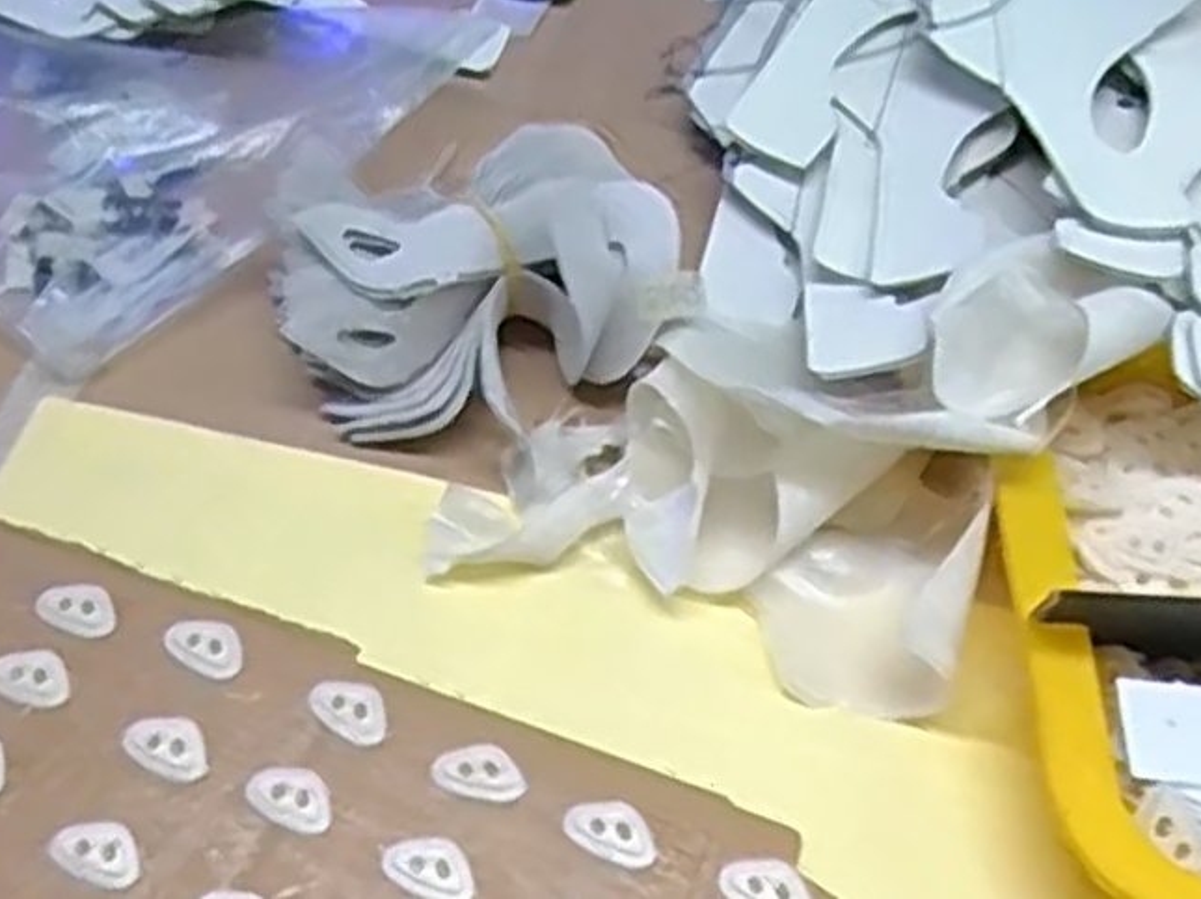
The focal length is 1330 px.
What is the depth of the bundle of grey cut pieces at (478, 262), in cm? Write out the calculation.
Opposite edges: (275, 275), (677, 275)
True size ≈ 13.5 cm
Size in the image = 677 − 275 = 402 px
Distance from the camera = focal length × true size / size in the image = 1330 × 13.5 / 402 = 44.7 cm
